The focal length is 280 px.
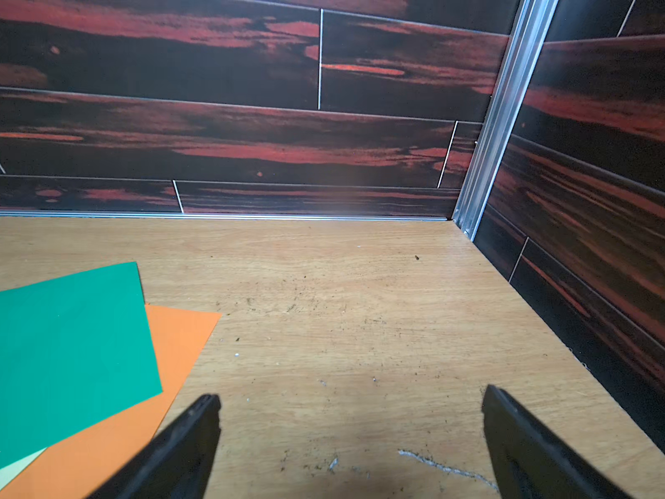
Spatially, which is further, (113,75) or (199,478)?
(113,75)

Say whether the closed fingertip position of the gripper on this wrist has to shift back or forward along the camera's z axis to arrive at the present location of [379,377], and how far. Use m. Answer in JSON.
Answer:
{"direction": "forward", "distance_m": 0.142}

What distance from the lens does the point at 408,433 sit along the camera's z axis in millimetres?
202

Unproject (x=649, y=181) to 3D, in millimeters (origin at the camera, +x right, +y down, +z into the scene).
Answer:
(308, -61, 254)

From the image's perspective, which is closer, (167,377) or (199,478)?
(199,478)

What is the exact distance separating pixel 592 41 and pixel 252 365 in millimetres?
493

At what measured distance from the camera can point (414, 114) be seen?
43.9 cm

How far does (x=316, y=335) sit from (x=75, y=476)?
175mm

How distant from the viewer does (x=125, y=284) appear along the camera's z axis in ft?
1.024

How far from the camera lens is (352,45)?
38.4cm

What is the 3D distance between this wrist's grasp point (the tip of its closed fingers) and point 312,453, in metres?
0.124

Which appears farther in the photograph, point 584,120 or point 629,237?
point 584,120

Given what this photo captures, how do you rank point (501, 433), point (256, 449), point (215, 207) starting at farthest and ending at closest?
point (215, 207) → point (256, 449) → point (501, 433)

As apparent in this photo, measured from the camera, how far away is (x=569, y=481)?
58 millimetres

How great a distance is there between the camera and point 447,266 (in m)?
0.376

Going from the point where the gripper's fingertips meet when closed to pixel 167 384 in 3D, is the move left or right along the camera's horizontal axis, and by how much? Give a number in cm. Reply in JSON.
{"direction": "left", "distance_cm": 13.3}

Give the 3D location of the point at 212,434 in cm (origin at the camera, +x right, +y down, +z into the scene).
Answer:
(-3.9, 5.6, 9.3)

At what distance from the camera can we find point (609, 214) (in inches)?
11.44

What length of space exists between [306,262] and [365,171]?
0.204 m

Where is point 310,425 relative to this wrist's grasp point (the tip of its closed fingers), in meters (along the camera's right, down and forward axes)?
(-0.020, 0.069, 0.109)

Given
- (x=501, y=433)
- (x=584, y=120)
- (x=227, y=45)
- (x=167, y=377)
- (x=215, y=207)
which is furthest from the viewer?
(x=215, y=207)

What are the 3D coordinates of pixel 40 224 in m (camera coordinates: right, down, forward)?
(-0.396, -0.032, 0.399)

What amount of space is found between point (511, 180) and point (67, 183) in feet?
2.262

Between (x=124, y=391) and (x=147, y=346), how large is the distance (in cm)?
3.9

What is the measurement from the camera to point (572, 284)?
33.0cm

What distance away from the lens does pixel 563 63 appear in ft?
1.121

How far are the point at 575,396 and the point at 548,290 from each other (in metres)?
0.167
